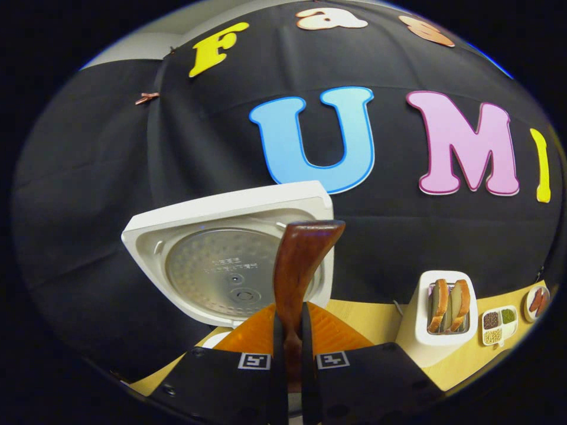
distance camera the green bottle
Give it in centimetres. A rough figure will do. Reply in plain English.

This image doesn't seem to have a green bottle in it.

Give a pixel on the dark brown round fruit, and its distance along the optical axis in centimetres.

I can't answer that: there isn't a dark brown round fruit in the photo.

